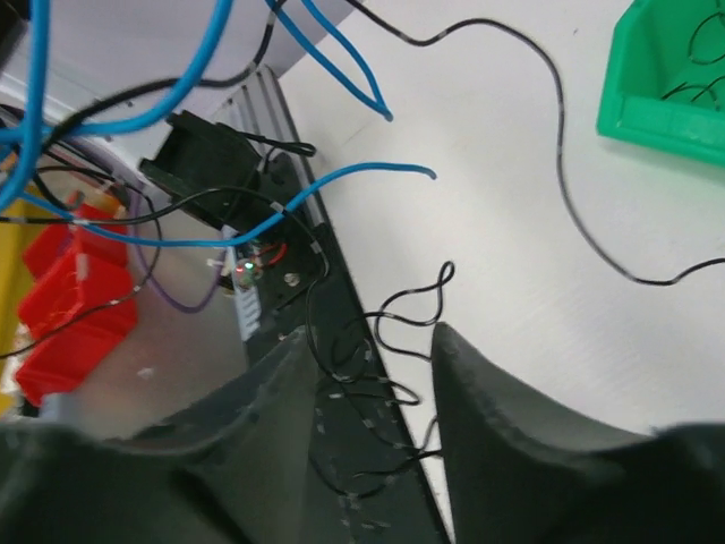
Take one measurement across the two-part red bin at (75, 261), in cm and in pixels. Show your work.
Physical size ≈ 20.9 cm
Edge pixels: (73, 388), (81, 228)
Apparent size = √((81 − 73)² + (388 − 228)²) = 160 px
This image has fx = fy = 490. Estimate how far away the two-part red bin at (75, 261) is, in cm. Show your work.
Depth = focal length × physical size ÷ apparent size = 490 × 20.9 ÷ 160 = 64.0 cm
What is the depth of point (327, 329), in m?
0.430
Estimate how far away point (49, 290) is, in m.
0.636
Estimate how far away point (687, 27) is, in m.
0.314
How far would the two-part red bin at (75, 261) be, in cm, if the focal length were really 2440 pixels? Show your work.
Depth = focal length × physical size ÷ apparent size = 2440 × 20.9 ÷ 160 = 318.7 cm
